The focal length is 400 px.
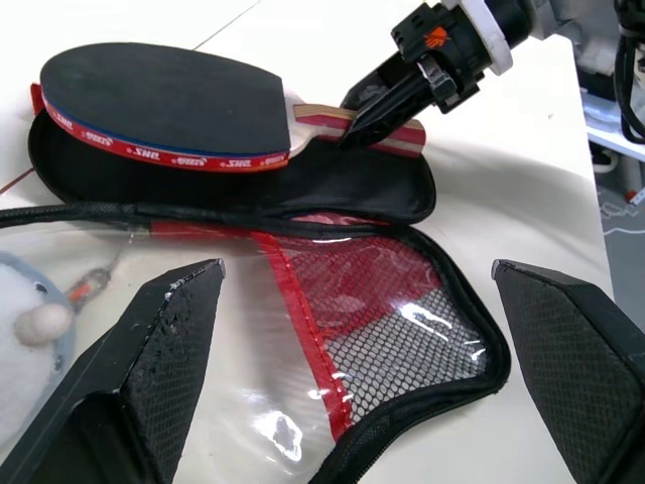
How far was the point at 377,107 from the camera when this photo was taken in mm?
260

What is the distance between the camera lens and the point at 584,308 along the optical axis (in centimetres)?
6.8

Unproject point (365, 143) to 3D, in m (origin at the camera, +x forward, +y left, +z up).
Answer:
(0.279, -0.031, 0.070)

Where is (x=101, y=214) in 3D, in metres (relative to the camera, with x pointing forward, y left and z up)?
(0.196, 0.108, 0.015)

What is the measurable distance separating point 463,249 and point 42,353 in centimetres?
24.2

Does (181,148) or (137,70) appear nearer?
(181,148)

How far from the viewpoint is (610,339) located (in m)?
0.06

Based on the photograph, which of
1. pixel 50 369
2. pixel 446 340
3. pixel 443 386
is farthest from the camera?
pixel 446 340

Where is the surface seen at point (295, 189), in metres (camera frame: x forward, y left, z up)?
(0.261, 0.016, 0.036)

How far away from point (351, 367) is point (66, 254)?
159 mm

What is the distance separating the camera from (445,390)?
0.604 feet

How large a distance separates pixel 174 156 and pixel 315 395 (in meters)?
0.14

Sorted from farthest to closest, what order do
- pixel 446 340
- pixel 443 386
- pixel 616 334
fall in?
pixel 446 340 > pixel 443 386 > pixel 616 334

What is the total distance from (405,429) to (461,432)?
0.183 ft

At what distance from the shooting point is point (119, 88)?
0.762ft

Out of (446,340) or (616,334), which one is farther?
(446,340)

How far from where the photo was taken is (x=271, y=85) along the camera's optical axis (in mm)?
285

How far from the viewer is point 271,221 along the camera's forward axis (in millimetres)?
231

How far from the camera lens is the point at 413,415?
16.6cm

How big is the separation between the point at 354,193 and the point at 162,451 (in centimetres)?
22.1

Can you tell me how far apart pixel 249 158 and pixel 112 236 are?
0.09m

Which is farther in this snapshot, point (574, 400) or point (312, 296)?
point (312, 296)

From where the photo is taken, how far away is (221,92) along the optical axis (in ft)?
0.86
